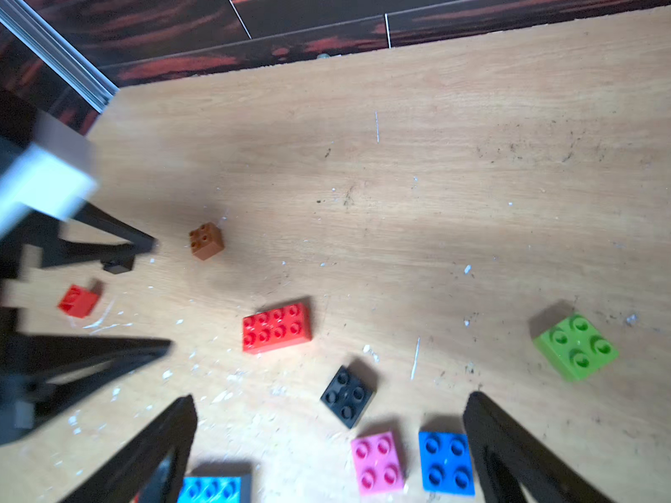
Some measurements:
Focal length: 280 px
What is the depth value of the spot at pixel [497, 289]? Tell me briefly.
Maybe 9.7 inches.
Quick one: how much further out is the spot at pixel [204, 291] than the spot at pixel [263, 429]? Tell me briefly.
Roughly 3.1 inches farther from the camera.
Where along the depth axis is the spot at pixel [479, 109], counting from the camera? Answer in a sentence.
Its depth is about 13.0 inches.
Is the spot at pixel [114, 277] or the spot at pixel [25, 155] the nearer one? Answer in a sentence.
I'd say the spot at pixel [25, 155].
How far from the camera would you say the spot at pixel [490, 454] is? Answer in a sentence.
The spot at pixel [490, 454] sits about 3.4 inches away.
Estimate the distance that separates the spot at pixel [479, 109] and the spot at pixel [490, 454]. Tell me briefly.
13.4 inches or so.
